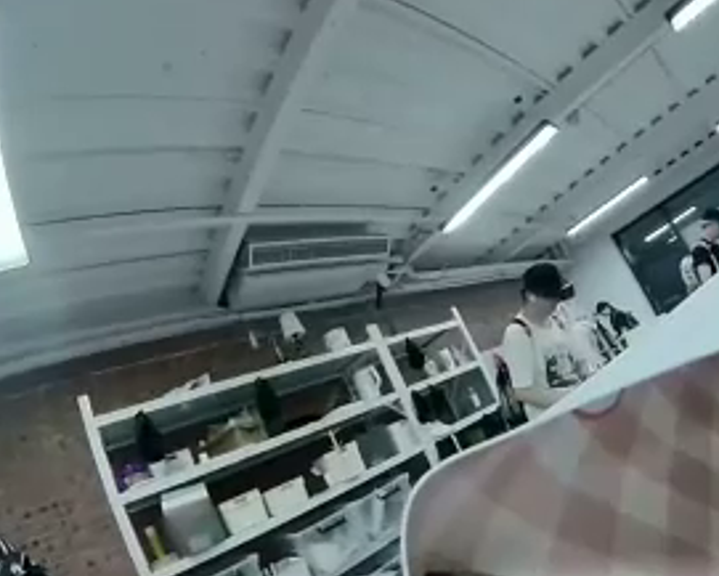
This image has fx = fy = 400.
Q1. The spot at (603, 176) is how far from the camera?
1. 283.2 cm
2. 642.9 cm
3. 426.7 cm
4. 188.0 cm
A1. 3

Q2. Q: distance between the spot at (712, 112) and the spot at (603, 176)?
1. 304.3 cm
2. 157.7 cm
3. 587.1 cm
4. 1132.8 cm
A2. 2

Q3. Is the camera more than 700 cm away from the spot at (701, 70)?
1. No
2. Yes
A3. 1

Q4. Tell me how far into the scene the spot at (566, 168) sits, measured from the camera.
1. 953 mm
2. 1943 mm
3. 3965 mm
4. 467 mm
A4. 3

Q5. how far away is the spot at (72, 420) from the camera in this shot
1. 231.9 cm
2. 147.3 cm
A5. 1

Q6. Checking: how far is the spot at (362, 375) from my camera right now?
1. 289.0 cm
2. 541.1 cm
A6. 1

